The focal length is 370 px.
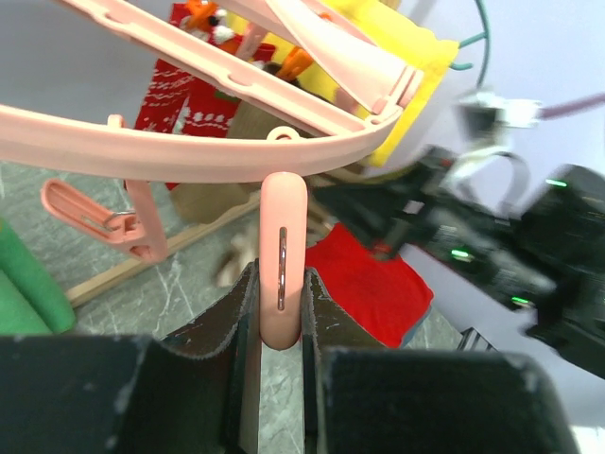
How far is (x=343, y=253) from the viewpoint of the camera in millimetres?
656

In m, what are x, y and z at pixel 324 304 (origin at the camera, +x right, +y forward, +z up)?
(0.006, 0.102, -0.021)

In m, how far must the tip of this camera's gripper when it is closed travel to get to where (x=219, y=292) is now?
0.435

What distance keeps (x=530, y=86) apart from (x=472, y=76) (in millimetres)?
84

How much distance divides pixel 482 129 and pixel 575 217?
0.085 meters

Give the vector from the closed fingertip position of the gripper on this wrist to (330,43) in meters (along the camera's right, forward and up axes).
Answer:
(0.021, 0.040, 0.113)

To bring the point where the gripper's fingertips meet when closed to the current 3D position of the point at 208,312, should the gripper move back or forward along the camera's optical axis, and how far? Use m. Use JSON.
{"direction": "back", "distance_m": 0.054}

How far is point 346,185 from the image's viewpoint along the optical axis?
1.123ft

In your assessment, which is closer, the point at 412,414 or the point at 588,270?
the point at 412,414

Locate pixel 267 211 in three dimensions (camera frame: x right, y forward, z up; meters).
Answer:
(-0.011, 0.118, 0.006)

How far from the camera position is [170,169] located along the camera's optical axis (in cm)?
10.2

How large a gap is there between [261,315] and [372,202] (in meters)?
0.230

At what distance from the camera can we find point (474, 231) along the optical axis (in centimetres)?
29.2

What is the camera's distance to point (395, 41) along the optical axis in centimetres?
42.5

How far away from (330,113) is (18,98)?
53.3cm

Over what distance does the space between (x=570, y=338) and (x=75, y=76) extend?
2.179 feet

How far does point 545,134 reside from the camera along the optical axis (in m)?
0.544

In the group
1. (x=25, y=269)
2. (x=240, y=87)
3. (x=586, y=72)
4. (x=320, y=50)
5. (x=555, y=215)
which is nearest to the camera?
(x=240, y=87)

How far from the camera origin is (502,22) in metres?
0.519

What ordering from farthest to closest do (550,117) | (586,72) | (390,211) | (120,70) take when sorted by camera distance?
(120,70) > (550,117) > (586,72) > (390,211)

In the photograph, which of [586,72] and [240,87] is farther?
[586,72]

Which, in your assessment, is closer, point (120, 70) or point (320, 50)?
point (320, 50)

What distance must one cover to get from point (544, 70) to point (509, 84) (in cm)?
4.6

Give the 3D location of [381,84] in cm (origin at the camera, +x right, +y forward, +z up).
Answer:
(4.2, 19.4, 7.6)

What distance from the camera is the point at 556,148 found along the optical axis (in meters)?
0.542

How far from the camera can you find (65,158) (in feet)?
0.299

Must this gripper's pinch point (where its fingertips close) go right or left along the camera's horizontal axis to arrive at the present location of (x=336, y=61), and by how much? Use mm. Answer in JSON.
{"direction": "right", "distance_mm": 24}
